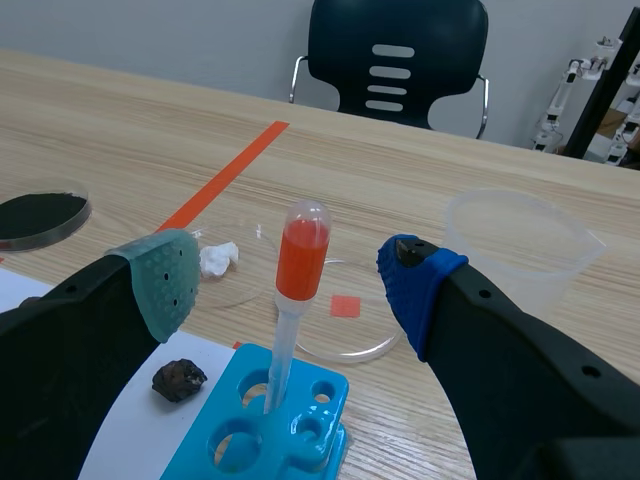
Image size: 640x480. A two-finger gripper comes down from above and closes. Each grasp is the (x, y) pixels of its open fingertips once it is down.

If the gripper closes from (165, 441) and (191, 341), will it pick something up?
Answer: Yes

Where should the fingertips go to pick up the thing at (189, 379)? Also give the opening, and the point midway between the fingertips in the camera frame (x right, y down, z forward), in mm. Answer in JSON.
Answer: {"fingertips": [[148, 439], [208, 342]], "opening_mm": 63, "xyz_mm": [-84, 86, 226]}

